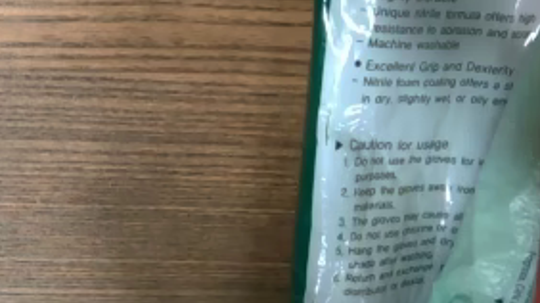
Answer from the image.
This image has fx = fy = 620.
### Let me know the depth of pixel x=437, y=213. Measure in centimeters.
about 14.9 centimeters

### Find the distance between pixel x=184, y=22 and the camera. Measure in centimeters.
about 14.1 centimeters

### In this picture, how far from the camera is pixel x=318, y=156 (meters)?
about 0.140 meters

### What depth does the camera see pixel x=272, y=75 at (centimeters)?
about 14.7 centimeters

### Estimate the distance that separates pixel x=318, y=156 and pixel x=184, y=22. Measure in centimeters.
about 4.3 centimeters

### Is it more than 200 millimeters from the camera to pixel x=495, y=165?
no

